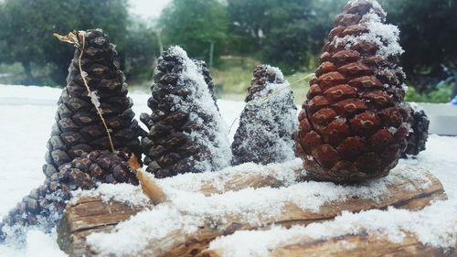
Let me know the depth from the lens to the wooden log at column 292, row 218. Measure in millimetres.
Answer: 524
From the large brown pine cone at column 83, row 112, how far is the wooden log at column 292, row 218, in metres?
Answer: 0.20
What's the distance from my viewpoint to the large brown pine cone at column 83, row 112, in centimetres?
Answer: 62
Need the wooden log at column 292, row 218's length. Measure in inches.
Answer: 9
